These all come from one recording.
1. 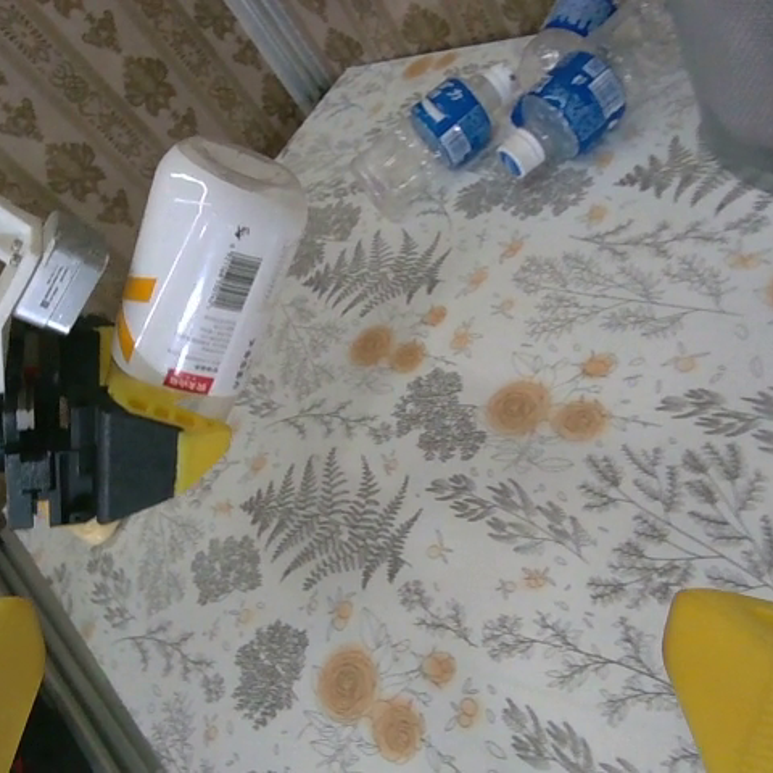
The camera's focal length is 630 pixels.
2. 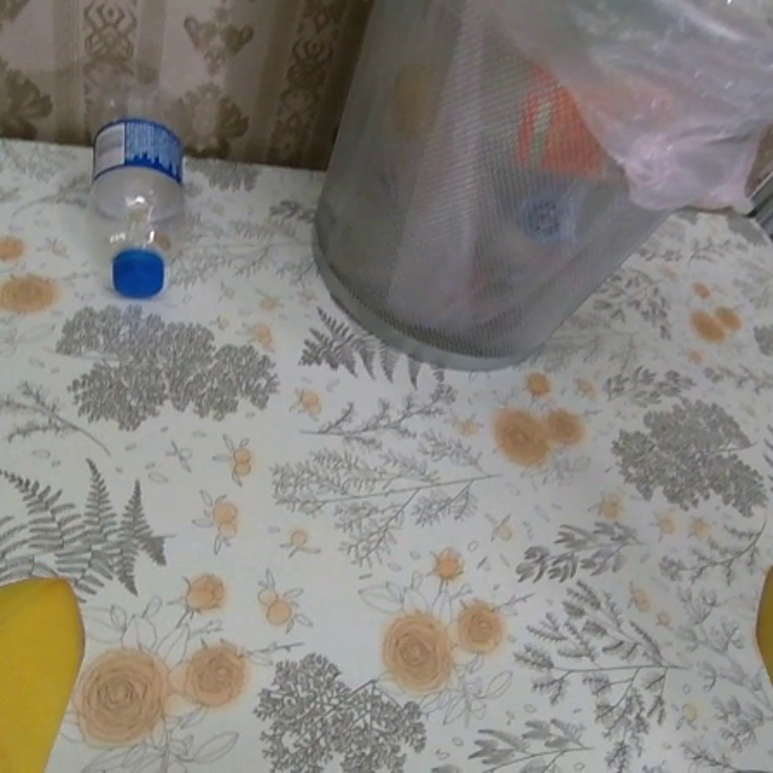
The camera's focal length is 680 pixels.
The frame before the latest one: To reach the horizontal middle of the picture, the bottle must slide right.
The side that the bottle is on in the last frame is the left.
